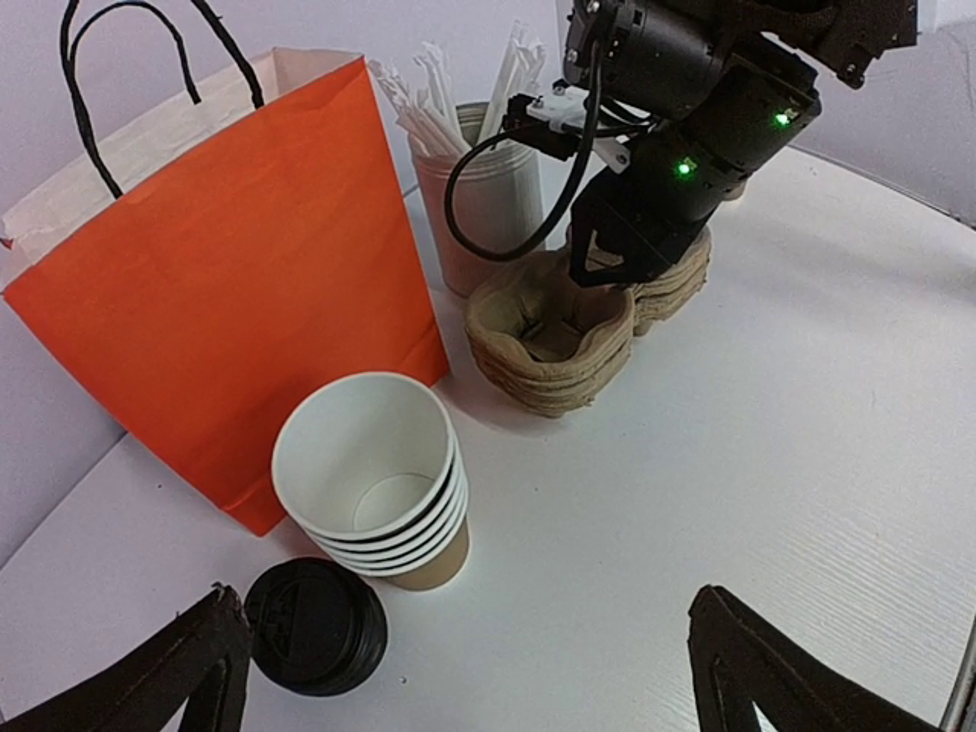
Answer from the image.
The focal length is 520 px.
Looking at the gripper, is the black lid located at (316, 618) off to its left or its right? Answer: Left.
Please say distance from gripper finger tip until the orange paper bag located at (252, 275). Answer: 217 mm.
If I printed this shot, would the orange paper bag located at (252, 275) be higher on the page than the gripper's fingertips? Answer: Yes.
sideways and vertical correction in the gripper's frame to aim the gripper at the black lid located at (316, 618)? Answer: Left: 96 mm / down: 175 mm.
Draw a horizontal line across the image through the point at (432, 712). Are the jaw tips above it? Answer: Yes.
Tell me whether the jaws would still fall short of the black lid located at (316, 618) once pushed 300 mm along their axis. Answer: No.
